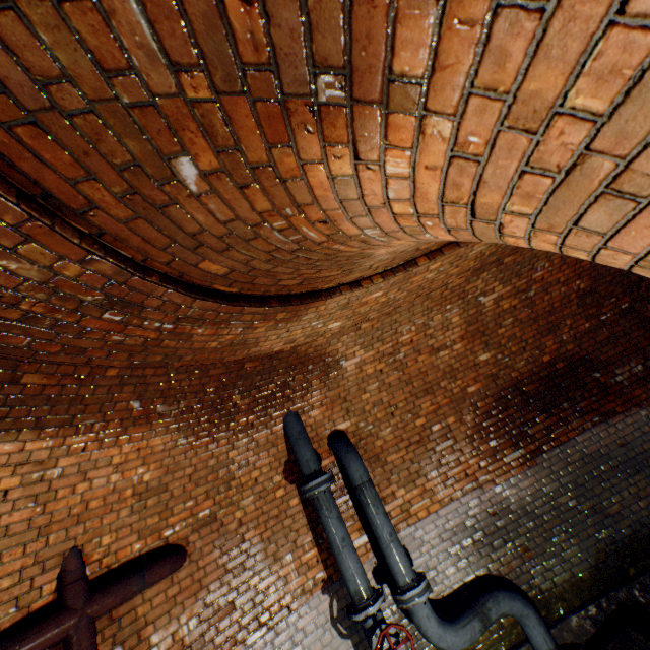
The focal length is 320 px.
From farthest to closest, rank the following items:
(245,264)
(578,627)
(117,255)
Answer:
(578,627) > (245,264) > (117,255)

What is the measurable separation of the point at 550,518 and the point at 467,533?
1.17m

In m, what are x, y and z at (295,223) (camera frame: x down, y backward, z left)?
(-0.46, -1.48, 0.14)

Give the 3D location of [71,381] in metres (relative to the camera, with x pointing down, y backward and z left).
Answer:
(0.38, -2.21, 1.73)

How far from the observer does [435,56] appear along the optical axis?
2.27ft

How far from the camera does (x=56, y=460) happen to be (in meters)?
2.46

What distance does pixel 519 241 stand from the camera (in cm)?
115

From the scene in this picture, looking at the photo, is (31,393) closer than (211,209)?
No

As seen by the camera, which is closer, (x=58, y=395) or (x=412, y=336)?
(x=58, y=395)

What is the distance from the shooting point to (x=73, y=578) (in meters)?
2.62

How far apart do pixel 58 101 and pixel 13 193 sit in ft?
1.26

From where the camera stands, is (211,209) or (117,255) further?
(117,255)

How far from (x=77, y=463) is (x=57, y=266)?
206 centimetres

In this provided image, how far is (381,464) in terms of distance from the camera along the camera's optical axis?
4703mm

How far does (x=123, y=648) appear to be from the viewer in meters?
2.87

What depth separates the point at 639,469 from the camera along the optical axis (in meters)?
4.60

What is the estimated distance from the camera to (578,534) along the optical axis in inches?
173

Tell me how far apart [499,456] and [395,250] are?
4030 millimetres

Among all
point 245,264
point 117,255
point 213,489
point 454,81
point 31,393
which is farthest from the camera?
point 213,489

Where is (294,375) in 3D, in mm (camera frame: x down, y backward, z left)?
(610, -3943, 376)

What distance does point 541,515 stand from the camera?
4.51 meters

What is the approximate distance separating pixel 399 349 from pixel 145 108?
3.99 metres

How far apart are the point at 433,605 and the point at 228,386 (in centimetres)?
388
